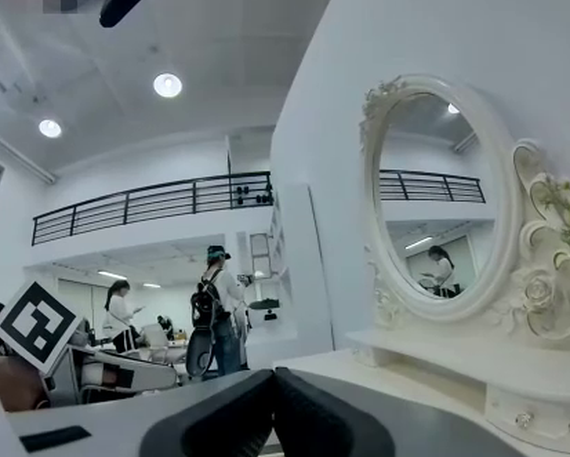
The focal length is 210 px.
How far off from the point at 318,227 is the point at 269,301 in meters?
1.50

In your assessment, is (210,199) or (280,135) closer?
(280,135)

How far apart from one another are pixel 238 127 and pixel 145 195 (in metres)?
2.40

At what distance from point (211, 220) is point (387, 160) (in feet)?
11.19

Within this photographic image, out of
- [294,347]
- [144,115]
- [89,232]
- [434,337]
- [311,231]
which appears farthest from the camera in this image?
[144,115]

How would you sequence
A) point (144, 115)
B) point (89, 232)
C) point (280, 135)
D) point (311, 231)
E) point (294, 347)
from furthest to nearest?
point (144, 115)
point (89, 232)
point (280, 135)
point (311, 231)
point (294, 347)

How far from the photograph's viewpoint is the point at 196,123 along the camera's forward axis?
14.078ft

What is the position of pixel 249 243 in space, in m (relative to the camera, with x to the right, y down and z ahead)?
(-0.429, 0.178, 2.473)

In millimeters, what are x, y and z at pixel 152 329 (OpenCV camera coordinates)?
(-1973, 1435, 2511)

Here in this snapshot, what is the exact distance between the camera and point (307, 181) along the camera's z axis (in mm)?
1734

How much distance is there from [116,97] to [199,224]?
137.03 inches

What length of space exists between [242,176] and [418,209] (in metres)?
3.88

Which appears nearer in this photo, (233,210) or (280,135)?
(280,135)

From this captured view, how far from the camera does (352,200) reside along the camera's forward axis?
98.6cm

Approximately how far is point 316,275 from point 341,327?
1.307 feet

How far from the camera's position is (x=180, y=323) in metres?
4.16

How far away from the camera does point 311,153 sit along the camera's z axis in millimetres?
1559

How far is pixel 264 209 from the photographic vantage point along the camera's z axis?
3816 mm

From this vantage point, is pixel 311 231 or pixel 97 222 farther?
pixel 97 222

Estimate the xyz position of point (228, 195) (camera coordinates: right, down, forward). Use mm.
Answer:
(-1070, -648, 3937)

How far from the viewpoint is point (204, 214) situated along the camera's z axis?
3.69 m

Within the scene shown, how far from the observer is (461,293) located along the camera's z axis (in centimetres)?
36.4

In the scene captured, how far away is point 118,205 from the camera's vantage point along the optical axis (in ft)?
11.87
